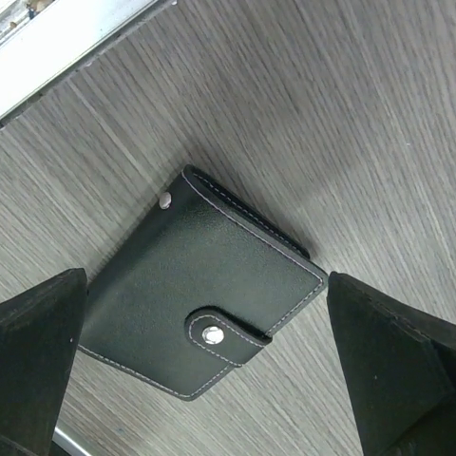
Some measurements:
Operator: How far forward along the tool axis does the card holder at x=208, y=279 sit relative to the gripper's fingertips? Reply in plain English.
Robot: 1.4cm from the fingertips.
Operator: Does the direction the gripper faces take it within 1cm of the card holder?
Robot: No.
